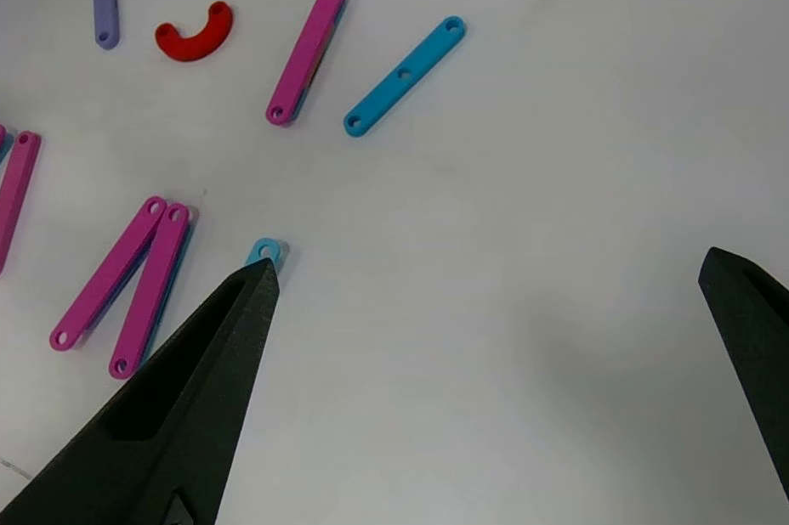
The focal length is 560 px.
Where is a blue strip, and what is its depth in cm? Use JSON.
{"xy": [448, 34], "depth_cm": 40.0}
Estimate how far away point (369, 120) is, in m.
0.39
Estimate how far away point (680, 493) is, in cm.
29.4
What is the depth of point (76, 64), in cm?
47.9
